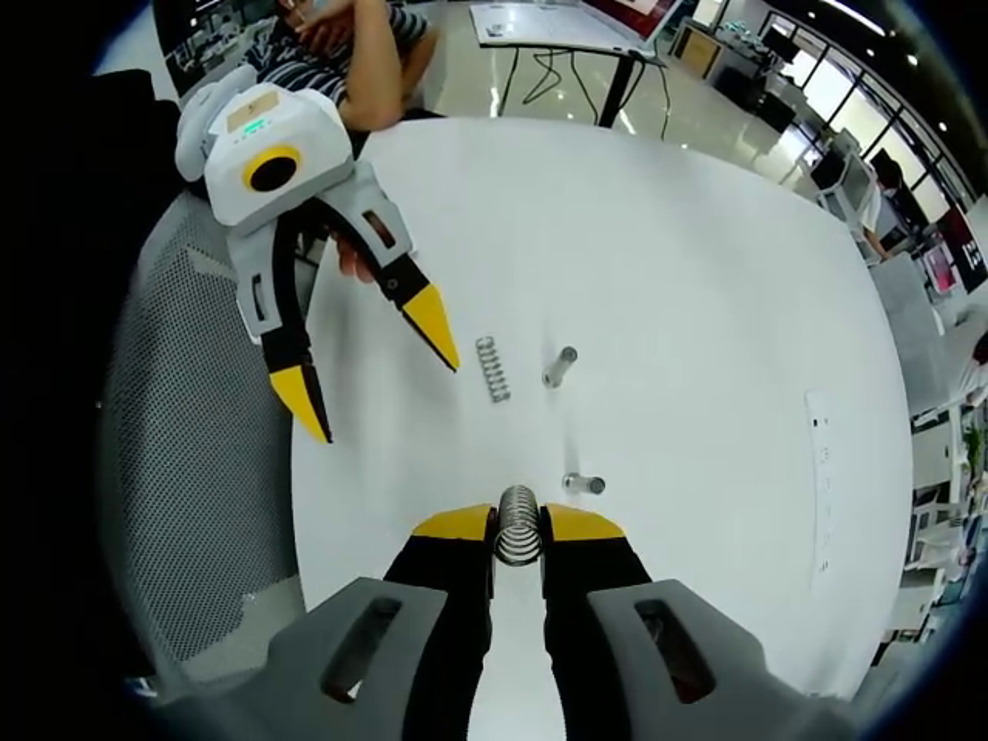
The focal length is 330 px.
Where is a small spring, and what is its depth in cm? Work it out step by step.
Location: (488, 355)
Edges: (482, 339), (502, 401)
Apparent size = √((502 − 482)² + (401 − 339)²) = 65 px
Actual size ≈ 5.5 cm
Depth = focal length × actual size ÷ apparent size = 330 × 5.5 ÷ 65 = 27.9 cm
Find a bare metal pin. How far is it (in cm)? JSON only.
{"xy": [553, 374], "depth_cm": 24.4}
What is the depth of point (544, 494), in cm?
23.8
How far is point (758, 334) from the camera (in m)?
0.307
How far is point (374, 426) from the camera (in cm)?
24.4
